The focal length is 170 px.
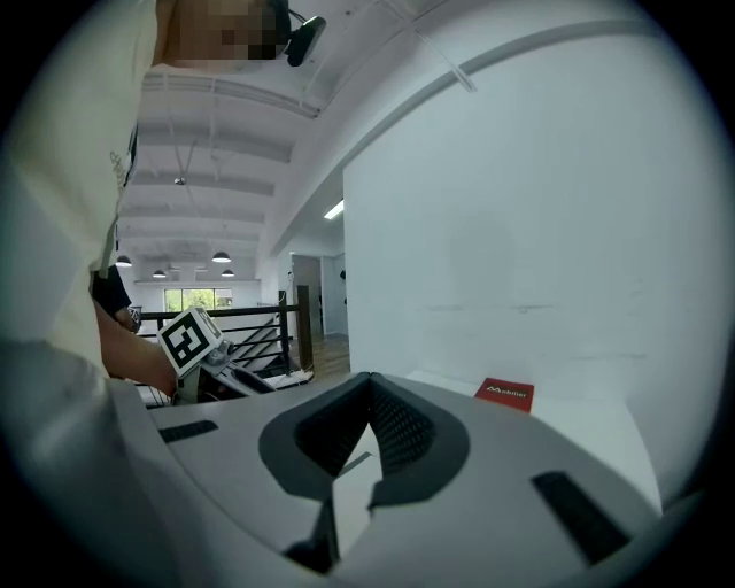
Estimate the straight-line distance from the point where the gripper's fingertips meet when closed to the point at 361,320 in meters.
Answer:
0.949

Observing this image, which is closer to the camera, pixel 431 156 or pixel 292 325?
pixel 431 156

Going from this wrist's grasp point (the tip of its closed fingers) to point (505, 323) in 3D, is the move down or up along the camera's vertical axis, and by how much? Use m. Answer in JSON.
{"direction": "down", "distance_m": 0.045}

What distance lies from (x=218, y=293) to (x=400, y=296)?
6.715 meters

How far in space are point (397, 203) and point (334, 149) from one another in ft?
3.109

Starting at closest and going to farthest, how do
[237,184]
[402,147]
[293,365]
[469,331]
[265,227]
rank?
[469,331]
[402,147]
[293,365]
[237,184]
[265,227]

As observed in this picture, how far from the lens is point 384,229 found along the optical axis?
0.873 m

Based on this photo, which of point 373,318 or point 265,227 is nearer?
point 373,318

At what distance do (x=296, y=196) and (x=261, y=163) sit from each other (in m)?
1.798

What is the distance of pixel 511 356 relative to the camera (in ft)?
1.445

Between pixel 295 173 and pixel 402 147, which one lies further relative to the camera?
pixel 295 173

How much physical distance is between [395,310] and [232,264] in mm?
6658

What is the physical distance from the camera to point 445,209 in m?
0.608

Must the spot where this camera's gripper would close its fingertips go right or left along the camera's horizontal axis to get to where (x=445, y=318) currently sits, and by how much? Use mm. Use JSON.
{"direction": "right", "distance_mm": 309}

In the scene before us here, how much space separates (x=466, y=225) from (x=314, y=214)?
188.1 cm

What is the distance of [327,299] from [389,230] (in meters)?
4.175

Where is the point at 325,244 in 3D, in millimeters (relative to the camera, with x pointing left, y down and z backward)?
(1153, -1361, -4683)

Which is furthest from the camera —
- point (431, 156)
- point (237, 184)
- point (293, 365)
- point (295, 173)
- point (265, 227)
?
point (265, 227)

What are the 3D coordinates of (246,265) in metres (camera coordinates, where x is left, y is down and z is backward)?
(4.328, -0.963, -5.468)

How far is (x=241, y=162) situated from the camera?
7.775 ft

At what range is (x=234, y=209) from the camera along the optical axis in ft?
12.608

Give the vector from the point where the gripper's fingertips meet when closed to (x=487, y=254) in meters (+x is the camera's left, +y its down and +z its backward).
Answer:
(-0.408, -0.180, -0.395)

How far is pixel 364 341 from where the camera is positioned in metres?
1.031

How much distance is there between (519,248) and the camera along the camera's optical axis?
0.419 m

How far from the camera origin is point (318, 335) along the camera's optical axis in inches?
186.29

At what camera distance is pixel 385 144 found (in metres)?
0.829

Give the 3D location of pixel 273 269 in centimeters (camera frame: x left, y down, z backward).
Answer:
(247.8, -62.3, -428.3)
